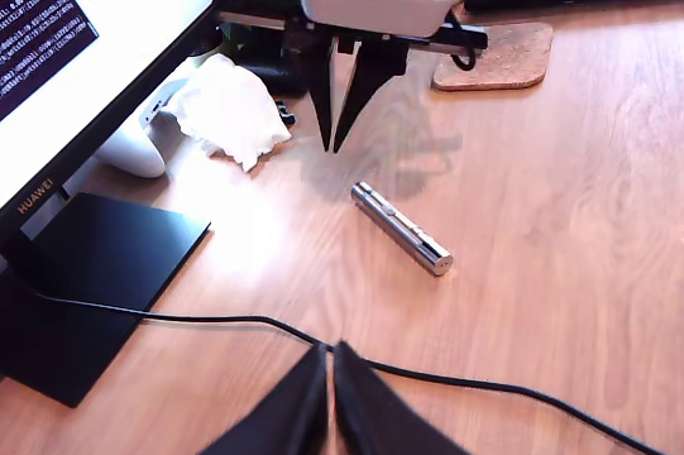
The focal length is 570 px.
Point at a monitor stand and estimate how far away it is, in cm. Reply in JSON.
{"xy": [105, 252], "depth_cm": 51.6}
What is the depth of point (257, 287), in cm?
44.2
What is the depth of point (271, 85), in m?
0.62
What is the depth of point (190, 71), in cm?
58.9
